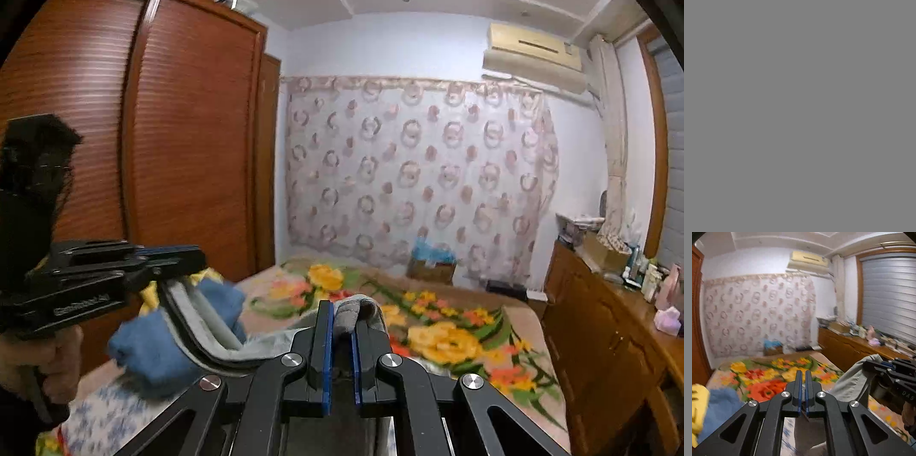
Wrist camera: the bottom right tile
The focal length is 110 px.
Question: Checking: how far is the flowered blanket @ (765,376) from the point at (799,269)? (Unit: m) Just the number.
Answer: 1.88

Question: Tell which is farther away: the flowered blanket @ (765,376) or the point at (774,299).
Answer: point at (774,299)

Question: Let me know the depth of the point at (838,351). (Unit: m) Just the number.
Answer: 1.75

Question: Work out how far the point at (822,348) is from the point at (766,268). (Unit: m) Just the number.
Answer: 1.90

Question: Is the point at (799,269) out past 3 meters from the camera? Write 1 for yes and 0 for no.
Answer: 0

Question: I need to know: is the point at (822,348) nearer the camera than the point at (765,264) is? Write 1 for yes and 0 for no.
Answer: 0

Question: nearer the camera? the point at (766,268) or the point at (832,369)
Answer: point at (832,369)

